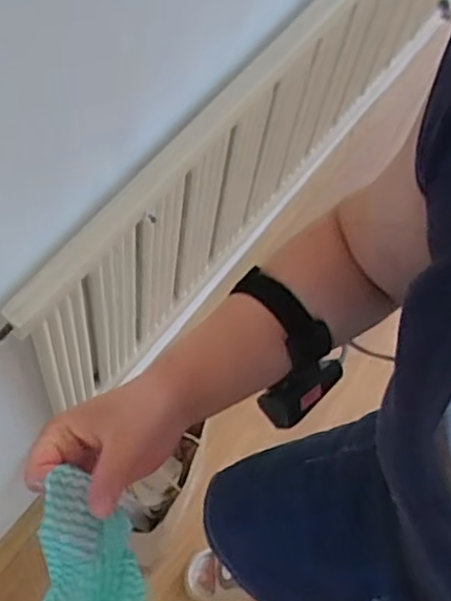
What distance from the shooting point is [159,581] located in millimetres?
1254

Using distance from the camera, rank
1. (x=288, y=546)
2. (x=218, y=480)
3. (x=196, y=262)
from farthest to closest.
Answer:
(x=196, y=262) → (x=218, y=480) → (x=288, y=546)

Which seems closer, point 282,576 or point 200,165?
point 282,576

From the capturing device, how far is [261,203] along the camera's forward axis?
1.44 meters

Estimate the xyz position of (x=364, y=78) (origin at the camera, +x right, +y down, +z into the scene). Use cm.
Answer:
(29.4, -48.7, 160.8)

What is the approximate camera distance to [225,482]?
82.7 centimetres

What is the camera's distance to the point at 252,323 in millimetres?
479

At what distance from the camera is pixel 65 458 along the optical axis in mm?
393

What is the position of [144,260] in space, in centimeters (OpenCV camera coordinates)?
(-13.6, -6.3, 105.8)

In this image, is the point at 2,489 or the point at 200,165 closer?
the point at 200,165

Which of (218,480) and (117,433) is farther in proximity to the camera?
(218,480)

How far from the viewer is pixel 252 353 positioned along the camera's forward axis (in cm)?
47.4

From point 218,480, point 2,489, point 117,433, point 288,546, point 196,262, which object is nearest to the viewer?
point 117,433

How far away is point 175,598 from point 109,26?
3.443 feet

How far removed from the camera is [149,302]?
3.916 ft

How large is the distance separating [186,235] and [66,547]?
84.4 cm

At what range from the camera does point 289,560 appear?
688 millimetres

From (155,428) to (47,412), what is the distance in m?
0.81

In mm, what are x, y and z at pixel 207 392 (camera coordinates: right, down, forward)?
(-14, 67, 460)

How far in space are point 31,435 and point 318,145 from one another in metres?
0.94

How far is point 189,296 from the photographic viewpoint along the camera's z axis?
4.455 feet

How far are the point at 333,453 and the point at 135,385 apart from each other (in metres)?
0.31

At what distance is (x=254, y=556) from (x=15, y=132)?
524mm
